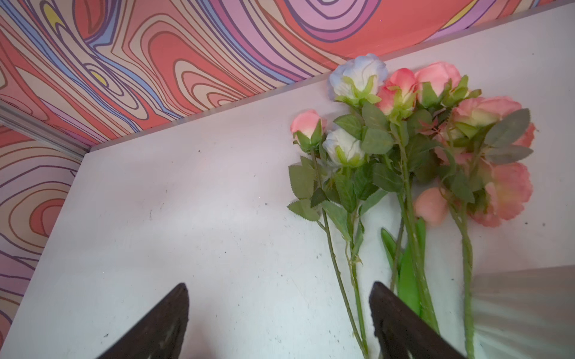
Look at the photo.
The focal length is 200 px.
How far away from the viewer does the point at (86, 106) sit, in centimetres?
48.5 cm

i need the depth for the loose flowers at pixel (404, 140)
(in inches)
10.3 in

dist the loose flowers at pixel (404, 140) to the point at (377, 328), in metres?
0.236 m

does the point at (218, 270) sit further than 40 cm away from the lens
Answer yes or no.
no

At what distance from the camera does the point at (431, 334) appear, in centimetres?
6.6 cm

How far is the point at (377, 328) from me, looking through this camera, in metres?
0.091 m

